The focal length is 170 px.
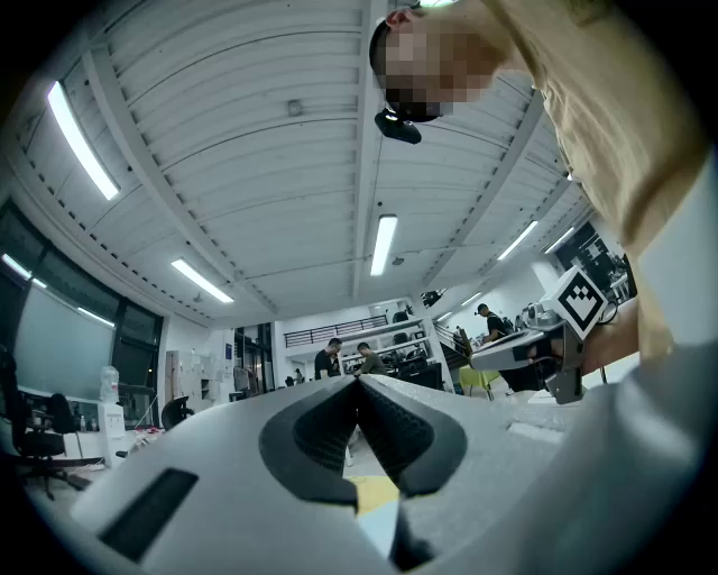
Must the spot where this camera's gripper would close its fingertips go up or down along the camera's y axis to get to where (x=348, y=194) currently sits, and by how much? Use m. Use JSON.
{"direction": "up", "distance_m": 1.226}

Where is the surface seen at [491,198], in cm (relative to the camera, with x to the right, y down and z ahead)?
(212.6, -146.6, 213.8)

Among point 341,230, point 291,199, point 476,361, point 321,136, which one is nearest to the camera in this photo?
point 476,361

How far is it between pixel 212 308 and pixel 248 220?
9.923 feet

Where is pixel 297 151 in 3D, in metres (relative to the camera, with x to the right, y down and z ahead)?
(-0.615, -1.364, 1.349)

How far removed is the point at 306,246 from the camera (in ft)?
8.393

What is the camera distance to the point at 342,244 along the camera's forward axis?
2.719 metres

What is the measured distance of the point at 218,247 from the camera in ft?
6.624

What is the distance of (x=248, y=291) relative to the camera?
2853mm

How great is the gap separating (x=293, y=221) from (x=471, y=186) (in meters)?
2.720

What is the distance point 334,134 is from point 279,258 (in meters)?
1.990

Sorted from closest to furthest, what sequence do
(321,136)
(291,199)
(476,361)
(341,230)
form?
(476,361)
(321,136)
(291,199)
(341,230)

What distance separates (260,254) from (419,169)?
2567 millimetres

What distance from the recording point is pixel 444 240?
10.737ft

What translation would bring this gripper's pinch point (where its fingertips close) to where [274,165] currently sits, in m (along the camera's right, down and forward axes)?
(-0.885, -1.316, 1.291)

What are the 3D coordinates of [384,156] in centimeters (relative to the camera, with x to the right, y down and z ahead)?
(26.9, -147.7, 160.3)

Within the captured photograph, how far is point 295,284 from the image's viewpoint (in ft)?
11.175

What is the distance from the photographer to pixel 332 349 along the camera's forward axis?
8.586ft

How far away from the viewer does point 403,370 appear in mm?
1877

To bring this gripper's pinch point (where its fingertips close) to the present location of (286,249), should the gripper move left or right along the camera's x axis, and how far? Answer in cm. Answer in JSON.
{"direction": "left", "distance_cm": 115.9}

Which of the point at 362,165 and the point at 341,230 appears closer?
the point at 362,165

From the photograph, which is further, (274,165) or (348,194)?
(348,194)

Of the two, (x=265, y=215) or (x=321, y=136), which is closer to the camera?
(x=321, y=136)

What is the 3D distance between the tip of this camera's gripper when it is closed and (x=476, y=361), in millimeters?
184

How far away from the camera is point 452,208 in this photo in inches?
97.82

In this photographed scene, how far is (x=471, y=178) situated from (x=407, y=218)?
117.1 cm

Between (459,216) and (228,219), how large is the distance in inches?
142.27
